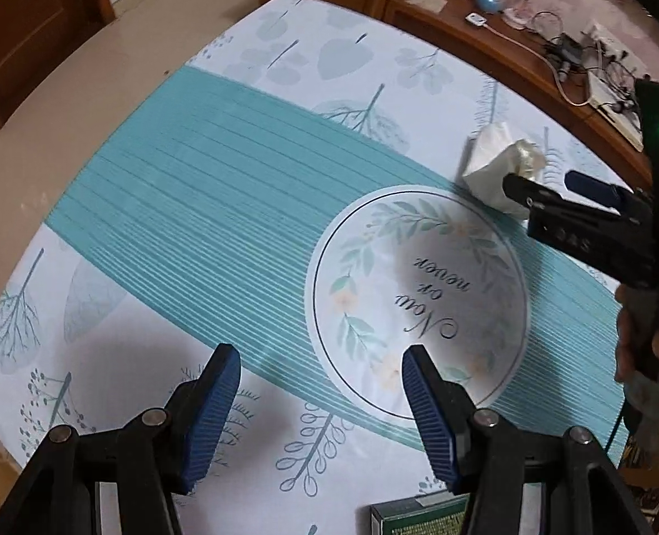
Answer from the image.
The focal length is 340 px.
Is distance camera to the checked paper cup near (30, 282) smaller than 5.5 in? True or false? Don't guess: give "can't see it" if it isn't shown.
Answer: can't see it
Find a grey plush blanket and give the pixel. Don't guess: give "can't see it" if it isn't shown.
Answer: can't see it
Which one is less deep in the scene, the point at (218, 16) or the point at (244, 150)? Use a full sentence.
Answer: Looking at the point at (218, 16) and the point at (244, 150), what sits nearer the lens is the point at (244, 150).
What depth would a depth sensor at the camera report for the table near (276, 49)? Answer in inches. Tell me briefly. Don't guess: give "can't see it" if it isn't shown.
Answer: The table near (276, 49) is at a depth of 13.3 in.
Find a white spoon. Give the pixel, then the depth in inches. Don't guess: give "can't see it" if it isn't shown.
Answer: can't see it
